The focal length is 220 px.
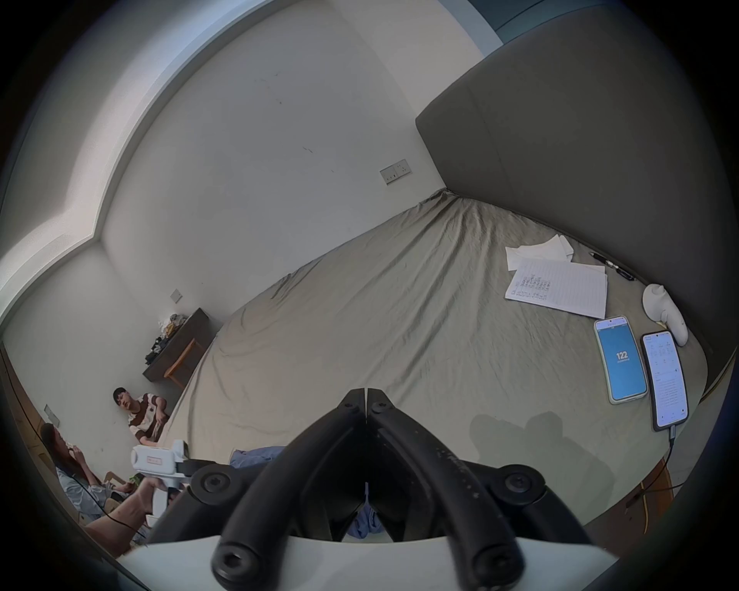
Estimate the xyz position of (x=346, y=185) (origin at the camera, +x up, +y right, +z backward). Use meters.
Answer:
(0.683, -0.139, -1.229)

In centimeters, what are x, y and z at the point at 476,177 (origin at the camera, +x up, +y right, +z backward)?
(48.5, 43.6, -73.6)

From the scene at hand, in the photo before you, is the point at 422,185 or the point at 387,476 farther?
the point at 422,185

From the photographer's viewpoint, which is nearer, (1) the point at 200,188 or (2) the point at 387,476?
(2) the point at 387,476

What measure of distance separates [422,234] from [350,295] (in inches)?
15.85

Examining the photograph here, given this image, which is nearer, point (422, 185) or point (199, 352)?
point (422, 185)

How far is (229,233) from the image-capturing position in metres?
1.34

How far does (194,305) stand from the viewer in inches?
64.95

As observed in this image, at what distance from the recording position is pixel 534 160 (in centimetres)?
36.8

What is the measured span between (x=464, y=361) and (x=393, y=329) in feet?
0.67

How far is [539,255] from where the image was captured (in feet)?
1.36

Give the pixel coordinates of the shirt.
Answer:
(256,455)

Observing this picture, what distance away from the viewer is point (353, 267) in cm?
97.8

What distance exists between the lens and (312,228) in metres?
1.36

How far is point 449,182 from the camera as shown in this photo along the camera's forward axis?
42.92 inches

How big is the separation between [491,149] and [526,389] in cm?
67.2

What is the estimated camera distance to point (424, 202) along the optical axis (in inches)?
49.14

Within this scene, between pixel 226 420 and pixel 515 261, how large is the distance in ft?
3.19
